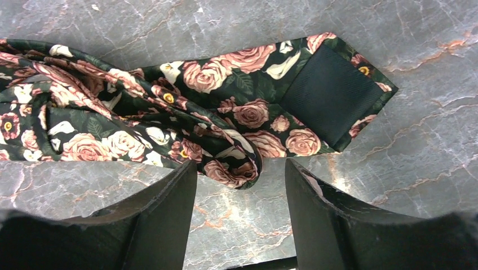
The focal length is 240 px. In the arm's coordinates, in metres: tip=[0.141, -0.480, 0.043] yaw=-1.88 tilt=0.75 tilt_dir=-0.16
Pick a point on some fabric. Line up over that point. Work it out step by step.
Fabric: at (279, 99)
Spot straight below the gripper: (242, 160)
Gap right in the image ≈ 0.024 m
Gap up in the image ≈ 0.040 m
Image right, in the arm's axes = (cos(yaw), sin(yaw)) = (cos(-1.88), sin(-1.88)) = (-0.304, -0.953)
Image up, in the arm's axes = (-sin(yaw), cos(yaw)) = (0.953, -0.304)
Move = gap right × image right + gap up × image up = 0.024 × (-0.304, -0.953) + 0.040 × (0.953, -0.304) = (0.031, -0.035) m
New position = tip + move = (0.141, -0.480) + (0.031, -0.035) = (0.172, -0.515) m
Distance to move = √(0.031² + (-0.035)²) = 0.047 m
Lined up already (within 0.02 m)? 0.047 ≥ 0.02, so no
